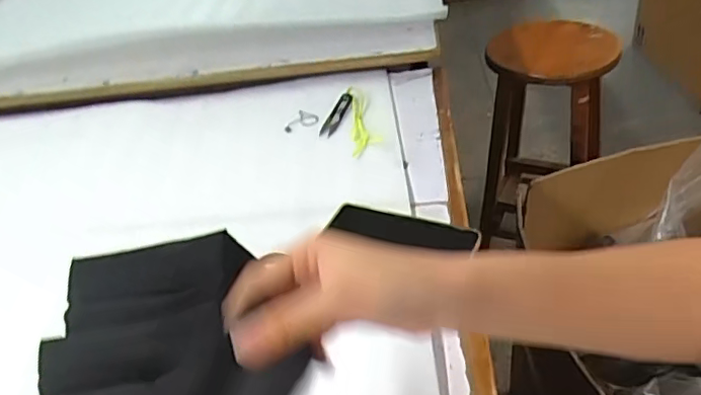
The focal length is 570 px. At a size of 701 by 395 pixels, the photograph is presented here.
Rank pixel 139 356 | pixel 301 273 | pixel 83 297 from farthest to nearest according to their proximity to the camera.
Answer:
pixel 83 297 → pixel 139 356 → pixel 301 273

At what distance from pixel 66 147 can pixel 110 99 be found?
11.6cm

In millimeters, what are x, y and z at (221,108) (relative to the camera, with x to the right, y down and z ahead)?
(-203, -139, 898)

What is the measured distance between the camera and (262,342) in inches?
11.77

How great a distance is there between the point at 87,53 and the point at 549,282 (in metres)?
0.929

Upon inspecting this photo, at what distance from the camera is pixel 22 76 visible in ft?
3.311

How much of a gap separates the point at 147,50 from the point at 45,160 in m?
0.281

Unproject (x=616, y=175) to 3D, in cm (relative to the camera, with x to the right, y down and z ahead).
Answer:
(45.6, -3.7, 98.1)

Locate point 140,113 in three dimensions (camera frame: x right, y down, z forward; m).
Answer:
(-0.329, -0.131, 0.895)

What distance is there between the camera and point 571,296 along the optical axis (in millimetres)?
342

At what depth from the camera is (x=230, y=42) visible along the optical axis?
0.989 meters

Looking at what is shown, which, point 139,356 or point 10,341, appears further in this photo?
point 10,341

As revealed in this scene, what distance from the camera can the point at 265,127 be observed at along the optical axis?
85.6cm

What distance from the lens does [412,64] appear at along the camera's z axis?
91.1 centimetres

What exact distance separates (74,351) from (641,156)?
905mm

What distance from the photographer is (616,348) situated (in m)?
0.355

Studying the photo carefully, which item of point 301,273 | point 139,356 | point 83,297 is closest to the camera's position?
point 301,273

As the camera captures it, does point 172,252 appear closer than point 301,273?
No

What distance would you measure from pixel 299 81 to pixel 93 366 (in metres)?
0.562

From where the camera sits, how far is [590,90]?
3.978ft

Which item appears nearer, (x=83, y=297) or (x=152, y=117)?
(x=83, y=297)

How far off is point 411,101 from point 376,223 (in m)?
0.264

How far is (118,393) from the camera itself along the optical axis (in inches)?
17.71
